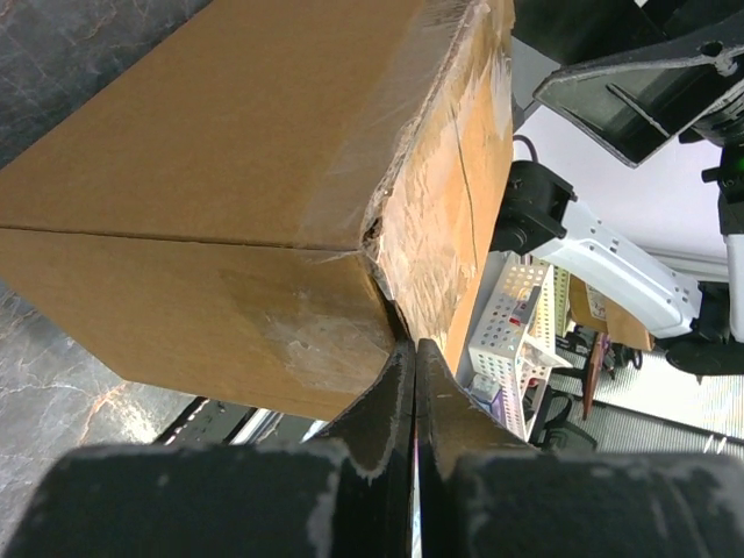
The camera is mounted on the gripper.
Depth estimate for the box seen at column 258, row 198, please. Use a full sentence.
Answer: The depth of the box seen at column 258, row 198 is 135mm.
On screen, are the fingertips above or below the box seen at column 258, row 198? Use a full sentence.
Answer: The fingertips appear below the box seen at column 258, row 198 in the photo.
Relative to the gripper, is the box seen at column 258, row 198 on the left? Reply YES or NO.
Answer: YES
